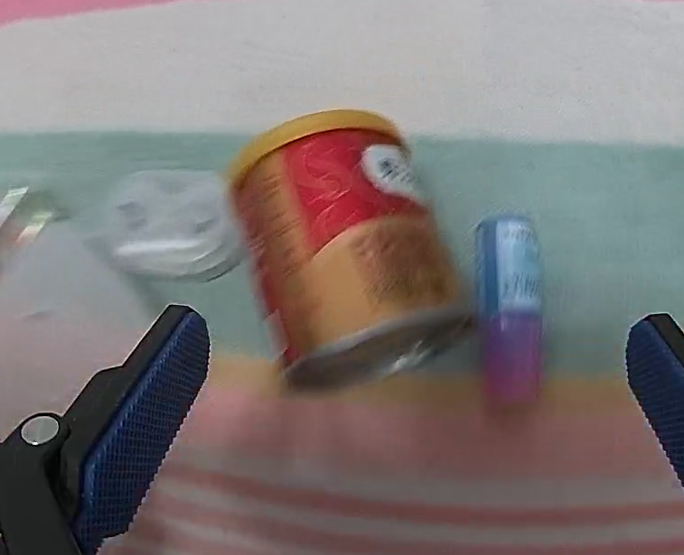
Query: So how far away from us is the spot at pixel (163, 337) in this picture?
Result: 10.8 centimeters
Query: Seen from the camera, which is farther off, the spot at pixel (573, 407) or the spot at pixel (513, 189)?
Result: the spot at pixel (513, 189)
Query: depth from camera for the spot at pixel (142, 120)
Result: 22.9 centimeters
